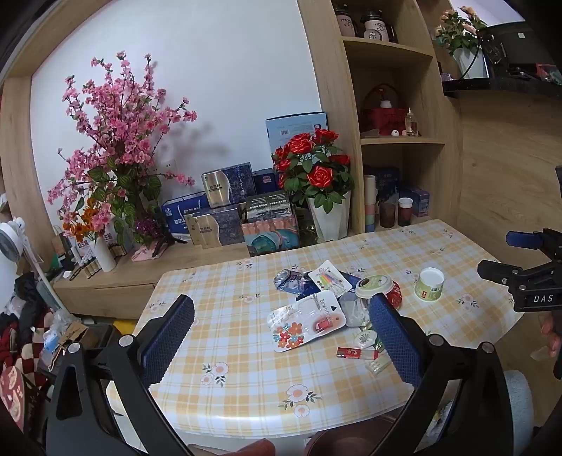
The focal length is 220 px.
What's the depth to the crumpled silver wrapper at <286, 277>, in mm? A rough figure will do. Around 614 mm.
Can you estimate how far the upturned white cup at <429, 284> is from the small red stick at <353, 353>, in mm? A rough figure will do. About 253 mm, straight-line.
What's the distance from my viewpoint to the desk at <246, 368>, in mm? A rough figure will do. I'd say 379 mm.
